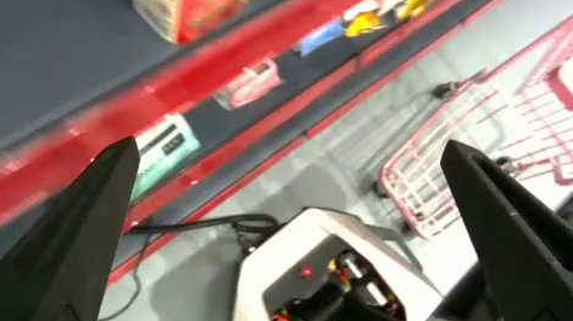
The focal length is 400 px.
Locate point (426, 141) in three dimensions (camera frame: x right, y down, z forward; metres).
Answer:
(0.521, -0.068, 1.500)

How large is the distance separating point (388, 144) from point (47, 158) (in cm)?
141.5

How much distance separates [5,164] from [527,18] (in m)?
2.27

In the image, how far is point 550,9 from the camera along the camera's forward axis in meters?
2.02

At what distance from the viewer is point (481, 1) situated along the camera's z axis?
1733mm

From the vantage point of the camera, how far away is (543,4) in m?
2.00

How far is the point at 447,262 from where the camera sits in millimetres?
1459

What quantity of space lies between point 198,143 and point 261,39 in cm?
37.3

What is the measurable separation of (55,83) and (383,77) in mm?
1301

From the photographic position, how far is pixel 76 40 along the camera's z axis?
0.844ft

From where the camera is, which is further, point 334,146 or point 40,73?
point 334,146

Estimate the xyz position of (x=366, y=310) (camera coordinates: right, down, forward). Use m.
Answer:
(0.220, 0.412, 1.076)

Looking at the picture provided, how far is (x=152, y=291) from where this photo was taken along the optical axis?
1.05 m

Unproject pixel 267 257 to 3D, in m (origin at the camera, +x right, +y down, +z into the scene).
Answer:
(-0.045, 0.243, 0.971)

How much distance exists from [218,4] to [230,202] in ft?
3.32

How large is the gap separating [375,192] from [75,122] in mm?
1329

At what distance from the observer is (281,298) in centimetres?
96.5

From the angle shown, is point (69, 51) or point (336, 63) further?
point (336, 63)

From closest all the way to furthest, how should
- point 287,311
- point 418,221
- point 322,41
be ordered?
1. point 322,41
2. point 287,311
3. point 418,221

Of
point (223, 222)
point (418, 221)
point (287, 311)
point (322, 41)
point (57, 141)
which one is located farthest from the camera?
point (418, 221)

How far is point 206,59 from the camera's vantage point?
285 mm

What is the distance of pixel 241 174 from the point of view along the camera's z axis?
1.14 metres

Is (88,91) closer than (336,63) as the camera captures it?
Yes
